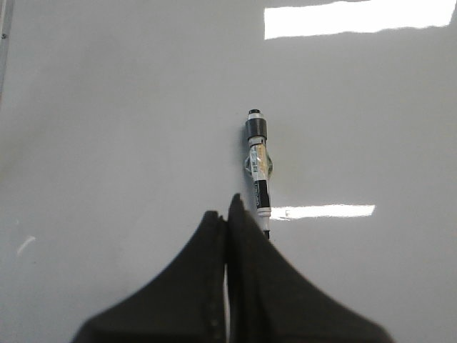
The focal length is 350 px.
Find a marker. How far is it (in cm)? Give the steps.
Location: (257, 161)
Edges: (258, 109), (258, 216)
Size in the image = 216 - 109 = 107 px
Physical size ≈ 11.4 cm
Distance = focal length × physical size / size in the image = 350 × 11.4 / 107 = 37.3 cm
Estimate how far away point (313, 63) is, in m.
0.418
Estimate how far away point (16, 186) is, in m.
0.385
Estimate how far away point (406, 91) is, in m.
0.407
